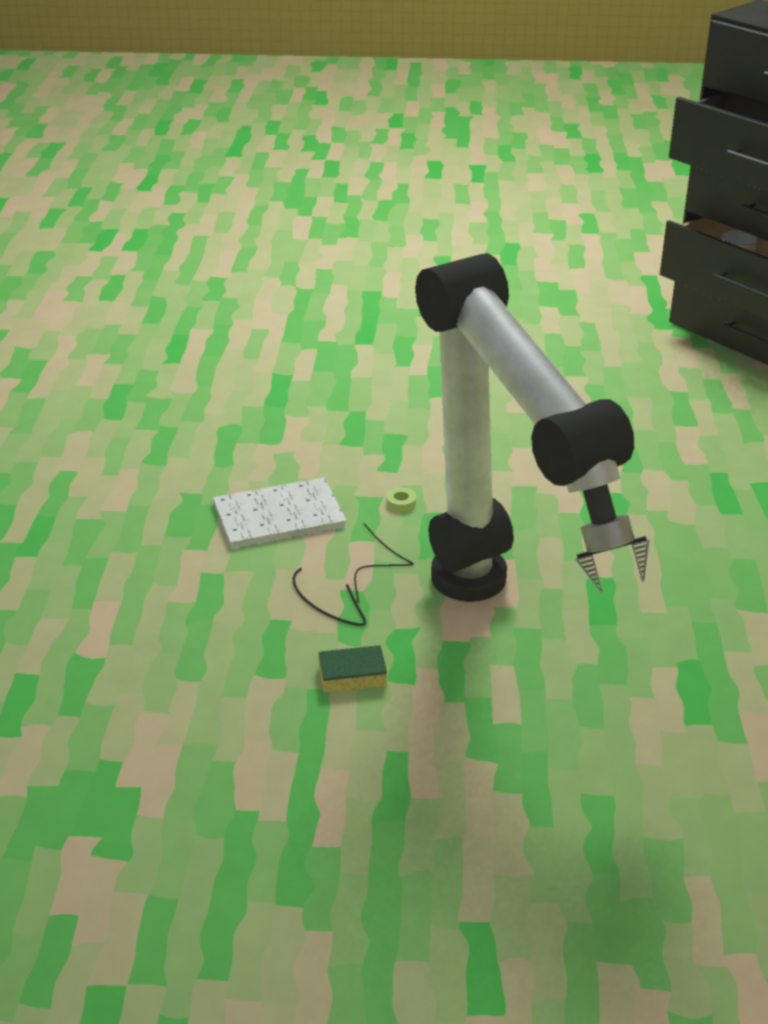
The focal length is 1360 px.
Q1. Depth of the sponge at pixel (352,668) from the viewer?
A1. 233 centimetres.

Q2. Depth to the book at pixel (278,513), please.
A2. 273 centimetres.

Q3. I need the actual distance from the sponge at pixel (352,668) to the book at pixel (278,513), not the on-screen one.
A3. 51 centimetres.

